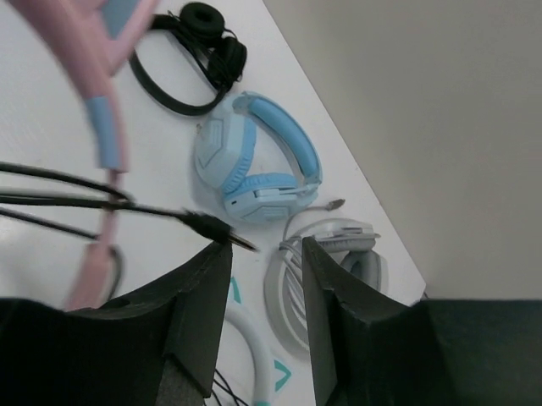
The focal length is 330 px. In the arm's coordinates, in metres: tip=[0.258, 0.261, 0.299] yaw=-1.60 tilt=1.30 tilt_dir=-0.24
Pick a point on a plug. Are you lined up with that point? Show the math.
Plug: pixel (216, 228)
Where the gripper would land if lowered vertically: (114, 289)
Gap right in the picture ≈ -0.028 m (measured in the arm's xy plane; from this camera angle, the point appears right of the landing spot)
Gap up in the picture ≈ 0.000 m
Picture right, in the arm's axes = (cos(yaw), sin(yaw)) = (cos(-1.60), sin(-1.60)) = (-0.029, -1.000)
Picture up, in the arm's axes = (-sin(yaw), cos(yaw)) = (1.000, -0.029)
Move = gap right × picture right + gap up × picture up = -0.028 × (-0.029, -1.000) + 0.000 × (1.000, -0.029) = (0.001, 0.028) m
Goal = tip + move = (0.258, 0.261) + (0.001, 0.028) = (0.259, 0.289) m
Distance to move = √(0.001² + 0.028²) = 0.028 m
Lined up (within 0.02 m)? 0.028 ≥ 0.02, so no
